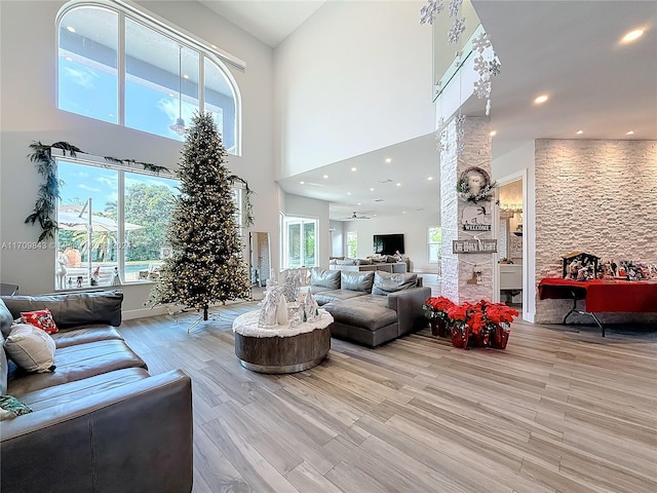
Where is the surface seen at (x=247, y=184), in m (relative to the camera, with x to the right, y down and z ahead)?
(-1.96, -1.51, 6.67)

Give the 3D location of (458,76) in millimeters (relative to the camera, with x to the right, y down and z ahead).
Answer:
(1685, -2205, 3551)

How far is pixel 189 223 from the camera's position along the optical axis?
4.32m

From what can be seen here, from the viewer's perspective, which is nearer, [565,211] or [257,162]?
[565,211]

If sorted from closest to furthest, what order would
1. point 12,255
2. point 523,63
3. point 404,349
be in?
point 523,63, point 404,349, point 12,255

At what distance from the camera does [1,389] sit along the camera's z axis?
1314 millimetres

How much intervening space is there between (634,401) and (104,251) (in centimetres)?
702

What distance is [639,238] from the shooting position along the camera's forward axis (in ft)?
14.7

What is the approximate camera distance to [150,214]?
5.30m

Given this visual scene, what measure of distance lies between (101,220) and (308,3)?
6.38m

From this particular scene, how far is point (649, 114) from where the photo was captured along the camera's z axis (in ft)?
11.7

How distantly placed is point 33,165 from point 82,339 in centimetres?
350

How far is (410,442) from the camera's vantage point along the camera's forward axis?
5.80ft

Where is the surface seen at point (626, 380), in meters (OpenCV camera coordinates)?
(2.79, 1.25, 2.56)

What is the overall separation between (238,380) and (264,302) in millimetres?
776

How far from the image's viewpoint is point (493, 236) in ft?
13.8

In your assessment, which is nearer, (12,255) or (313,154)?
(12,255)

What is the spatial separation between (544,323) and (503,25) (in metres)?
4.39

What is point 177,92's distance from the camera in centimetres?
586

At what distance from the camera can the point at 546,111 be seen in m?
3.53

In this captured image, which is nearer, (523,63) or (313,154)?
(523,63)

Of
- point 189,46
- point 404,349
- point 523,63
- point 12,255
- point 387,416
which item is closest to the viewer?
point 387,416

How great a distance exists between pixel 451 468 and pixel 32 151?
633 cm
